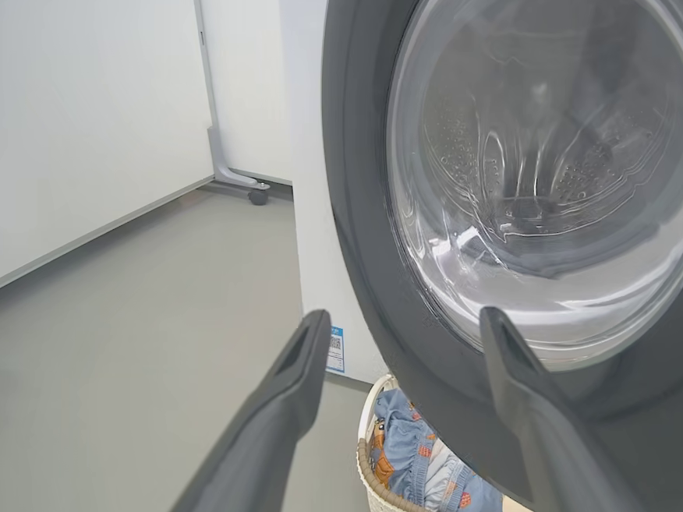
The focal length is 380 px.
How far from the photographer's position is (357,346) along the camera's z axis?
613 mm

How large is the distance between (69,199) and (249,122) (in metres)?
0.536

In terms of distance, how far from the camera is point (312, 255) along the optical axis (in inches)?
22.50

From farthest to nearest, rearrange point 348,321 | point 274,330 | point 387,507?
point 274,330
point 348,321
point 387,507

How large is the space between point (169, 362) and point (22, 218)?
44.0cm

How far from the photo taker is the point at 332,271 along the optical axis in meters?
0.569

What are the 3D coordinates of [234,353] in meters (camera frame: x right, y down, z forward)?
(-0.201, 0.186, 0.753)

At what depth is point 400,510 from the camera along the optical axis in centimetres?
37.9

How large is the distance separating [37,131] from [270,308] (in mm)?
575

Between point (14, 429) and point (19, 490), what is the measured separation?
4.37 inches

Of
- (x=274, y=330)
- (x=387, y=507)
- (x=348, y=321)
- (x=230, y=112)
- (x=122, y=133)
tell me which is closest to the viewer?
(x=387, y=507)

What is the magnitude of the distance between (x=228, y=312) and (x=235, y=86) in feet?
2.374

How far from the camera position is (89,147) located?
0.943m

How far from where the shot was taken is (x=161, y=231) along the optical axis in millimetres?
1155

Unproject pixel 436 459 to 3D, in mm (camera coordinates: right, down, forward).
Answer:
(110, 239, 424)

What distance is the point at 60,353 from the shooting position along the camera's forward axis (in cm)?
73.1

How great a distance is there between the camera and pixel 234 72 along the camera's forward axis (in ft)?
3.926

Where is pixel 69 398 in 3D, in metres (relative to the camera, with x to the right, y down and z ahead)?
(-0.429, 0.227, 0.645)

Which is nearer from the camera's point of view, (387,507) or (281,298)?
(387,507)

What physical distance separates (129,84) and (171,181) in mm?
281

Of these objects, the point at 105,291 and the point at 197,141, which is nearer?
the point at 105,291

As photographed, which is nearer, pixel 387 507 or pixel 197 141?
pixel 387 507

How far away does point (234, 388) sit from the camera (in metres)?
0.677
